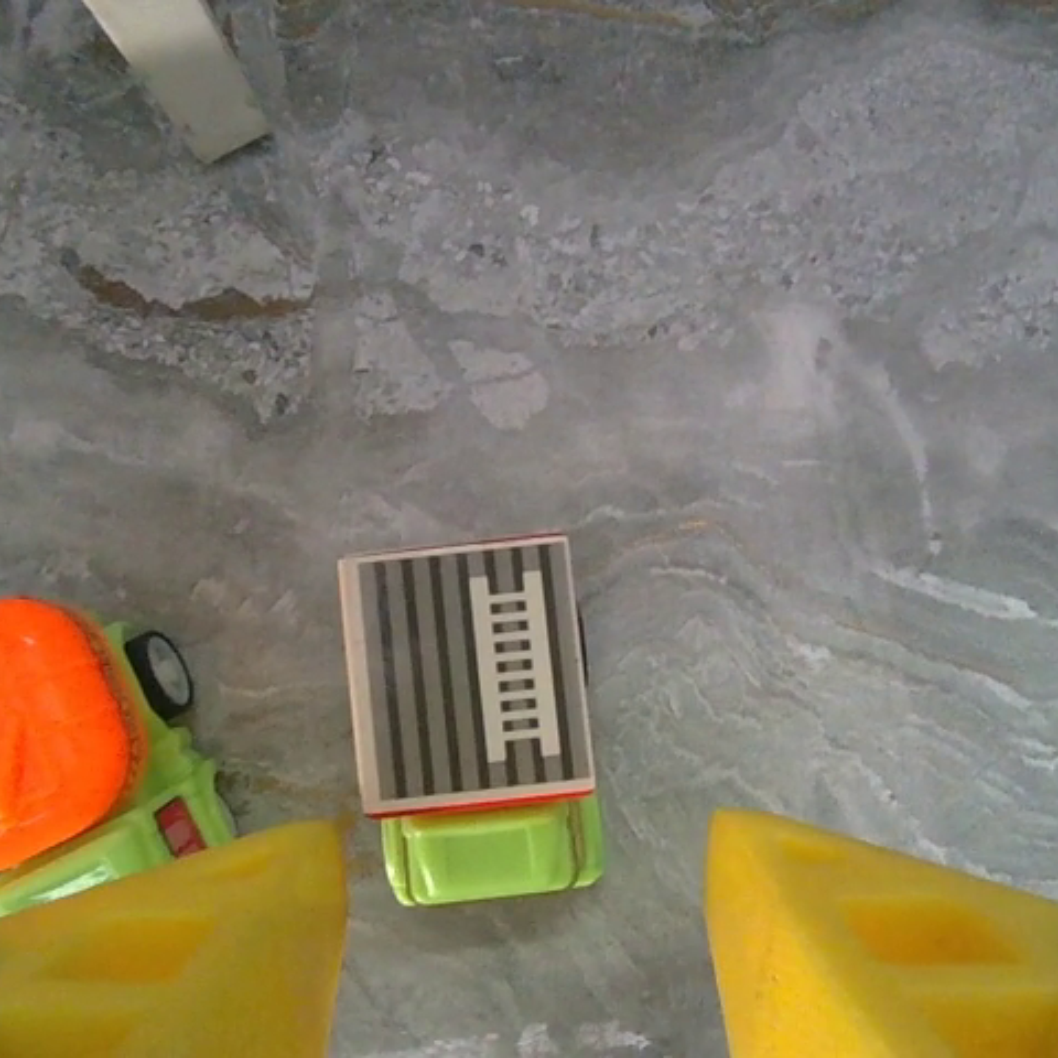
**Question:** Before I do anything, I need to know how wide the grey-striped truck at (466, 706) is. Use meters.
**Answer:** 0.025 meters

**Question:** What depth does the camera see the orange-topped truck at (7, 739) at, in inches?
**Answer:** Roughly 3.7 inches.

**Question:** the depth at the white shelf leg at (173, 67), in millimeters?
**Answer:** Its depth is about 110 millimeters.

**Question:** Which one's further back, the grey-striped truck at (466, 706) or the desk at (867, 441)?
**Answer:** Farther: the desk

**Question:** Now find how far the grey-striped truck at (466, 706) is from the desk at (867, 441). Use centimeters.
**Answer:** They're about 7.9 centimeters apart.

